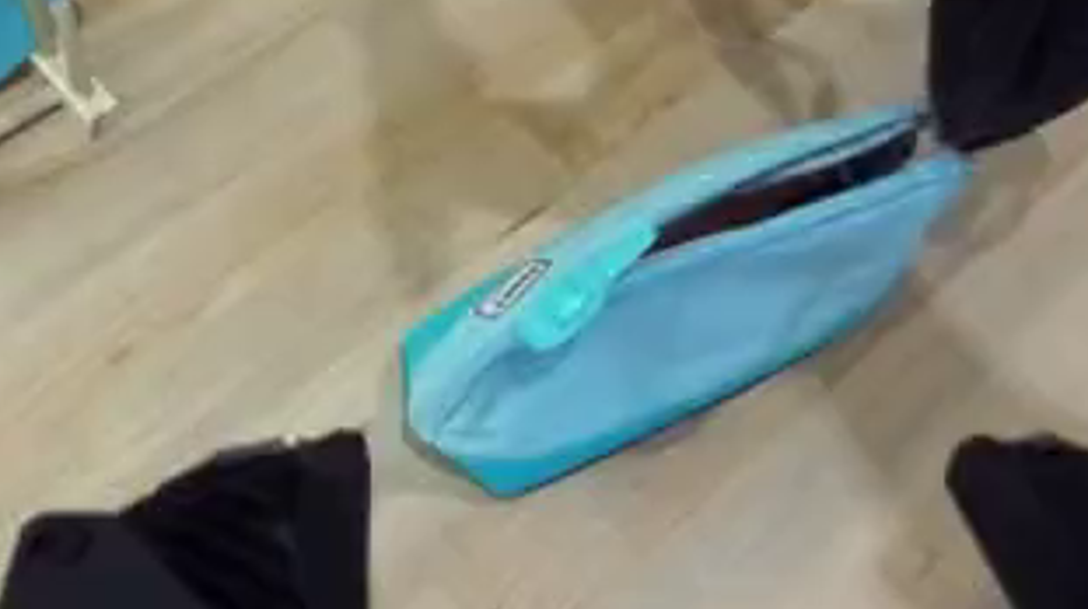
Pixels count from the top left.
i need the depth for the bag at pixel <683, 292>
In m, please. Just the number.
0.434
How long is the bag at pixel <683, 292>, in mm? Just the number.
218
